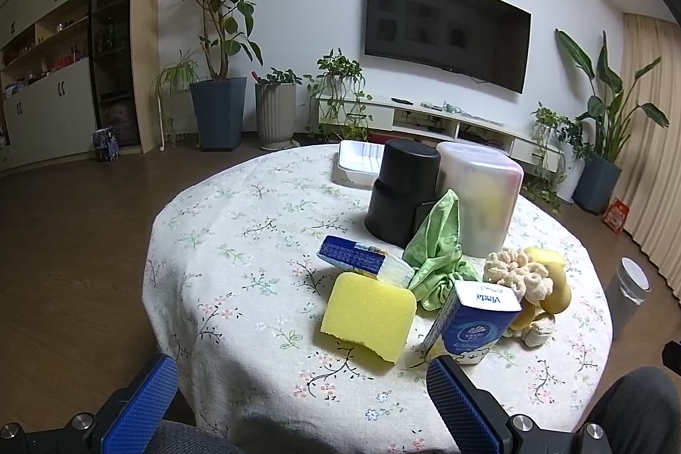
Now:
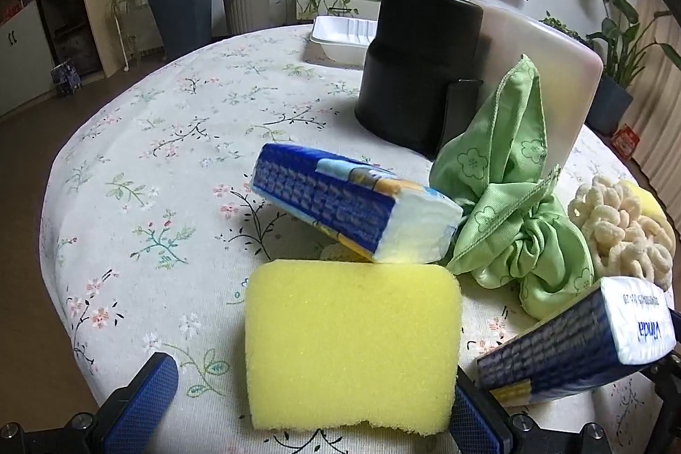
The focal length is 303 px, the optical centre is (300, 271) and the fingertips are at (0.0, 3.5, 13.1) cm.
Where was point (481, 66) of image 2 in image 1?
[440, 191]
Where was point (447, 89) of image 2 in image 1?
[416, 209]
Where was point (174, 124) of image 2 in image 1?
[254, 219]
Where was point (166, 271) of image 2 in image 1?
[265, 297]
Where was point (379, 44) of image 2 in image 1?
[379, 182]
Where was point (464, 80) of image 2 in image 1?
[426, 203]
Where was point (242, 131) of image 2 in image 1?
[299, 230]
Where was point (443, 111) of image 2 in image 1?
[414, 222]
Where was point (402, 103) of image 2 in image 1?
[391, 218]
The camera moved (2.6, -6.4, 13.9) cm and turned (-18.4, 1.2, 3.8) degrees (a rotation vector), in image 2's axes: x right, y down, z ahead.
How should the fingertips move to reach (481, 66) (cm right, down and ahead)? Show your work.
Same point in image 1: (440, 191)
Lens distortion: too large to triangulate
Depth by eye ~ 14.7 cm
Right of the camera ~ 12.6 cm
Down from the camera ~ -14.3 cm
Offset = (right, down, depth) - fingertips = (12.6, -14.3, 14.7) - (0.0, 3.5, 13.1) = (12.6, -17.8, 1.6) cm
Between the fingers? no
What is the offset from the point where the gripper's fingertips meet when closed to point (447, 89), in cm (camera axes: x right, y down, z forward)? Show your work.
Same point in image 1: (416, 209)
Lens distortion: too large to triangulate
Depth by eye ~ 15.0 cm
Right of the camera ~ 9.3 cm
Down from the camera ~ -11.5 cm
Offset = (right, down, depth) - fingertips = (9.3, -11.5, 15.0) - (0.0, 3.5, 13.1) = (9.3, -15.0, 1.9) cm
Between the fingers? no
